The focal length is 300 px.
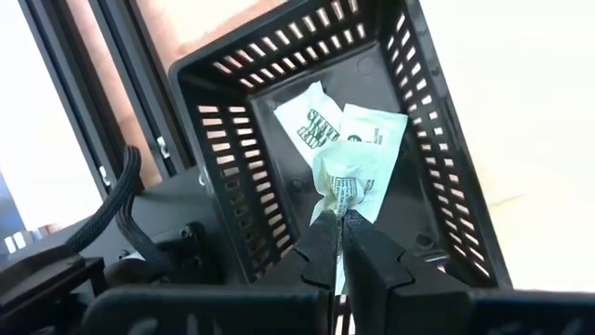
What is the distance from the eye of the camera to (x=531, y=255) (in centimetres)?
15.9

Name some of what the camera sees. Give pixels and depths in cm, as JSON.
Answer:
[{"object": "black slotted bin", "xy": [238, 178], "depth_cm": 16.5}]

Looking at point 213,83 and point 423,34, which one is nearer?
point 423,34

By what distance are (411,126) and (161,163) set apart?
0.513 ft

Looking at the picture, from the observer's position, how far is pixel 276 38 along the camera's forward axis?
14.1 cm

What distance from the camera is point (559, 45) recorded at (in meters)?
0.145

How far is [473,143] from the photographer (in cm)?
16.1

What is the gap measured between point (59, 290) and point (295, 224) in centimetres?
12.1

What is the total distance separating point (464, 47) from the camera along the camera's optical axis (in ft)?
0.513

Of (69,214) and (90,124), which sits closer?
(90,124)

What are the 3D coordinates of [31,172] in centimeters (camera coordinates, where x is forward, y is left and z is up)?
(26.2, 23.6, -0.1)

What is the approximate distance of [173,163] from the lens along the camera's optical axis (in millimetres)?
195

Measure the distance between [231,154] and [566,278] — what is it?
0.189m

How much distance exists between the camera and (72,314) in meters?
0.105

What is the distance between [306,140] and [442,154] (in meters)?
0.077

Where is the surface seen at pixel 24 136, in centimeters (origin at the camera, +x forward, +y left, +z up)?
(25.8, 23.9, 3.0)

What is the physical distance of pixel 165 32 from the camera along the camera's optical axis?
20.5cm
